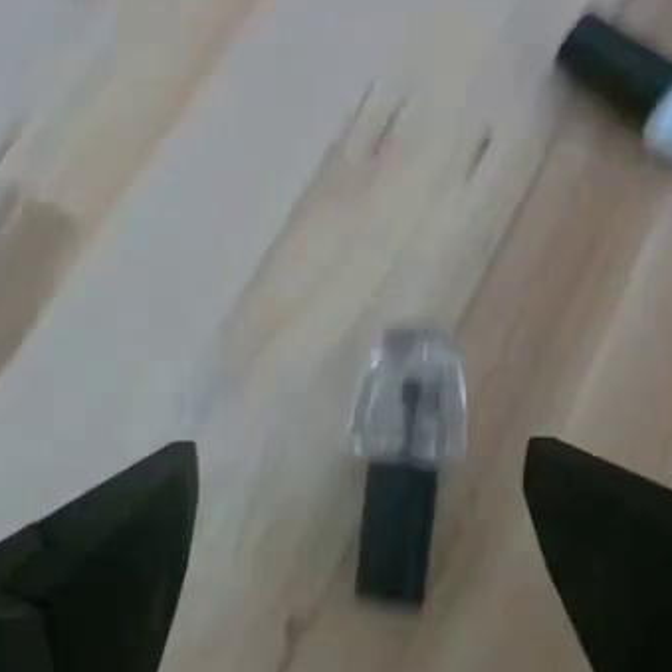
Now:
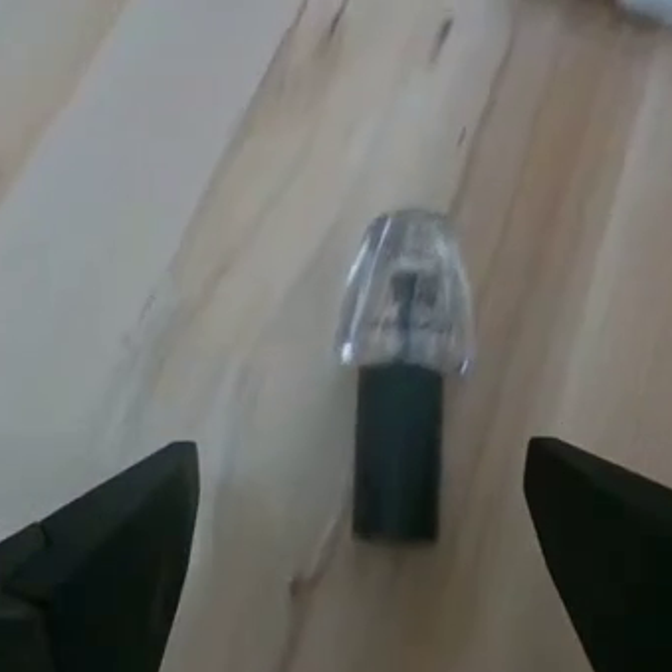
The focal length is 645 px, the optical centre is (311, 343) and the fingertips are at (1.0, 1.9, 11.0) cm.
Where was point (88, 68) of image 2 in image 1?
[167, 136]
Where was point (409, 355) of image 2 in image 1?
[411, 451]
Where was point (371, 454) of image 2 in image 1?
[370, 530]
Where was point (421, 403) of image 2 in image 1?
[415, 495]
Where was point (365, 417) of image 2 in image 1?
[370, 501]
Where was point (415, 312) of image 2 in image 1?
[418, 415]
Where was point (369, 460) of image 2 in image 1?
[368, 535]
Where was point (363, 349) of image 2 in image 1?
[373, 443]
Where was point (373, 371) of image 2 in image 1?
[380, 465]
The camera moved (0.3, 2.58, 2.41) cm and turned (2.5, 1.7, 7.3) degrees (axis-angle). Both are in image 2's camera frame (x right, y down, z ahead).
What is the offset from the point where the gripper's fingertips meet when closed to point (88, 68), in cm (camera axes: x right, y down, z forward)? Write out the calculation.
Same point in image 1: (167, 136)
Lens distortion: small
Without the rotation = (167, 136) rotated by (-2.5, -1.7, -7.3) degrees = (125, 186)
Shift in y = 186 - 68 = 118 px
Pixels from centre = 186 - 343 = -157 px
Depth = (focal length * move down - pixels from centre * move ahead) / shift = (645 * 2.58 - (-157) * 2.41) / 118 = (1664.1 - (-378.37)) / 118 = 2042.47 / 118 = 17.3 cm
Right of the camera = (x - centre x) * depth / focal length = (88 - 311) * 17.3 / 645 = -6.0 cm
Down from the camera = (y - centre y) * depth / focal length = (68 - 343) * 17.3 / 645 = -7.4 cm
From the fingertips = (right, down, depth) - fingertips = (-6.0, -7.4, 17.3) - (1.0, 1.9, 11.0) = (-7.0, -9.3, 6.3) cm
Would closing now pinch that exact spot? no
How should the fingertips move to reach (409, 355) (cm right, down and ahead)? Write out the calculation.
Same point in image 1: (411, 451)
Lens distortion: small
Without the rotation = (411, 451) rotated by (-2.5, -1.7, -7.3) degrees = (407, 467)
Shift in y = 467 - 355 = 112 px
Pixels from centre = 467 - 343 = 124 px
Depth = (focal length * move down - pixels from centre * move ahead) / shift = (645 * 2.58 - 124 * 2.41) / 112 = (1664.1 - 298.84) / 112 = 1365.26 / 112 = 12.2 cm
Right of the camera = (x - centre x) * depth / focal length = (409 - 311) * 12.2 / 645 = 1.9 cm
Down from the camera = (y - centre y) * depth / focal length = (355 - 343) * 12.2 / 645 = 0.2 cm
From the fingertips = (right, down, depth) - fingertips = (1.9, 0.2, 12.2) - (1.0, 1.9, 11.0) = (0.9, -1.7, 1.2) cm
Would closing now pinch that exact spot? no
